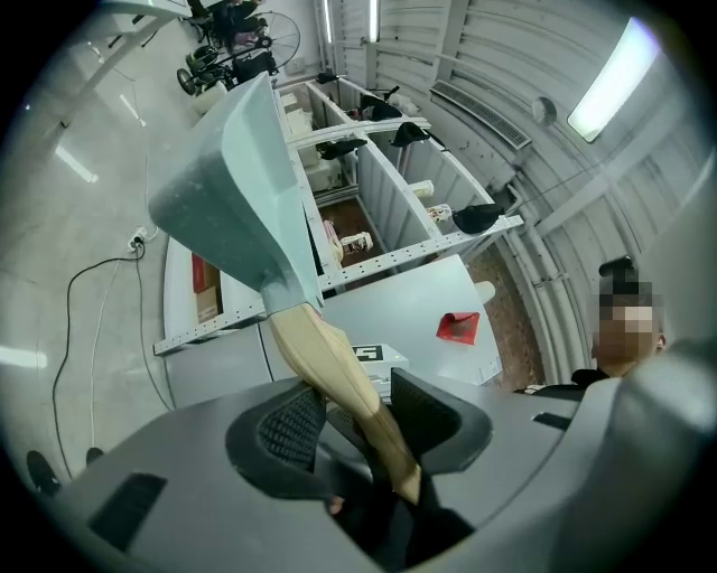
Of the surface at (375, 317) and the surface at (502, 341), the more distant from the viewpoint is the surface at (502, 341).
The surface at (278, 363) appears at a camera distance of 0.6m.
The depth of the surface at (514, 283) is 1.3m.
The camera is separated from the surface at (371, 229) by 1.5m.
The camera sees the surface at (324, 160) at a depth of 1.4m.
